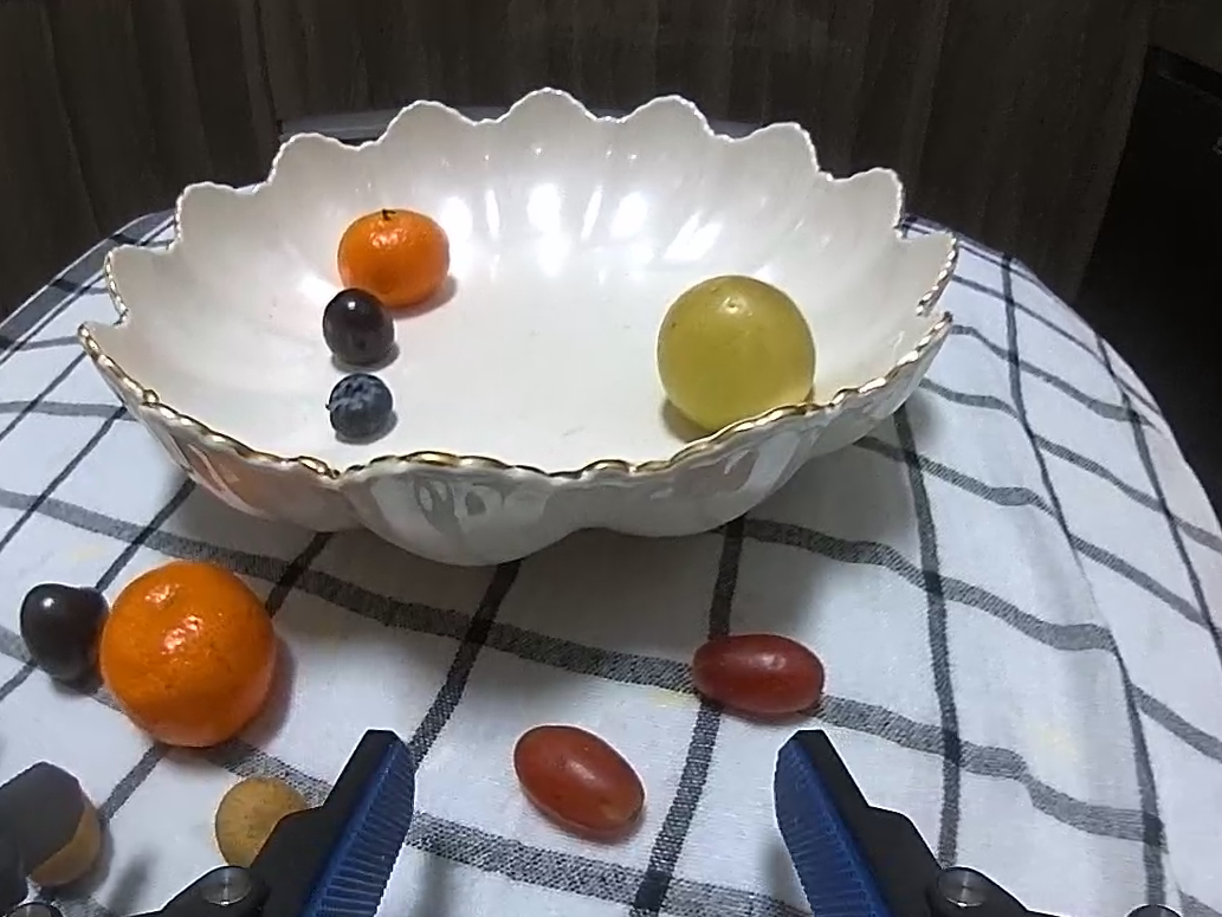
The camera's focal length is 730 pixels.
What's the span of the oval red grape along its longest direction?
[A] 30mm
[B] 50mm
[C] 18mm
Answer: [A]
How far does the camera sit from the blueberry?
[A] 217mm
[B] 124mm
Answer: [A]
